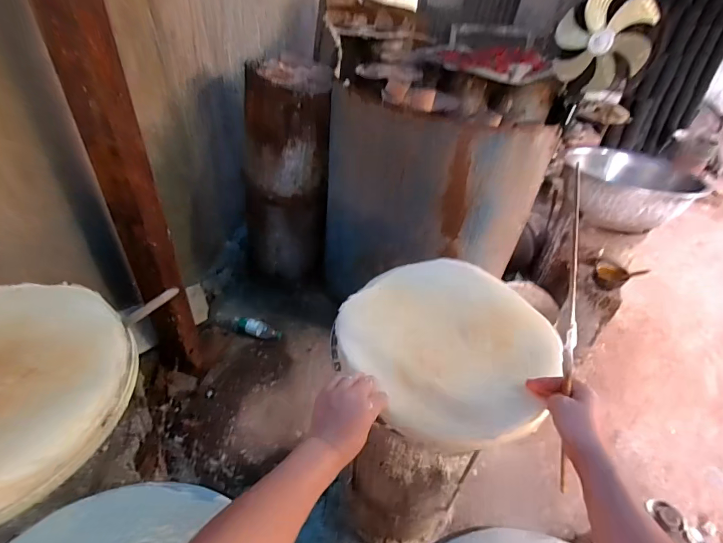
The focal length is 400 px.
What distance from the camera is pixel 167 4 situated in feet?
4.622

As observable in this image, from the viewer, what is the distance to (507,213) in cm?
141.9

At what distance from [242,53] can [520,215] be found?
153.0 centimetres

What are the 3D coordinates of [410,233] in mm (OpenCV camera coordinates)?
(185, -142, 1485)

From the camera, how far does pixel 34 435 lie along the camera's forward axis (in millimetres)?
528

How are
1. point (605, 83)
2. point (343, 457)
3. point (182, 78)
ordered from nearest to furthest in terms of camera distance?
point (343, 457) < point (182, 78) < point (605, 83)

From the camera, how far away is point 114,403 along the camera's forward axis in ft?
1.916

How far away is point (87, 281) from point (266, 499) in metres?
1.124

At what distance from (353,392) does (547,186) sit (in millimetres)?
2484

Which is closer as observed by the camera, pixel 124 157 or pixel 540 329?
pixel 540 329

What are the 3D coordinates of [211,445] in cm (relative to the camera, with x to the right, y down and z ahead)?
(-53.0, 61.4, 140.9)

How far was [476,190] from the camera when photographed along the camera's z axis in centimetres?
130.6

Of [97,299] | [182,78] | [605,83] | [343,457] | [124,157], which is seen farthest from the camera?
[605,83]

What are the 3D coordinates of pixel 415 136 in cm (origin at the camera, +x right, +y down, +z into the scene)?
(17.4, -42.9, 127.2)

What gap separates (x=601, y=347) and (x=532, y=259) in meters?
0.530

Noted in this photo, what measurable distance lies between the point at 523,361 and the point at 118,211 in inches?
42.62

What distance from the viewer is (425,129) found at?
4.067ft

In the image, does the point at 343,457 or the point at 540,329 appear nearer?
the point at 343,457

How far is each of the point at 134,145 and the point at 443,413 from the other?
101.4 cm

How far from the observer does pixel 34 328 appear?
1.893 feet

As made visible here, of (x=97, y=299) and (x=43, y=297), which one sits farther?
(x=97, y=299)

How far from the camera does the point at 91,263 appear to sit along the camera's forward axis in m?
1.204

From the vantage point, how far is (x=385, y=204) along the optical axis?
1.479 metres
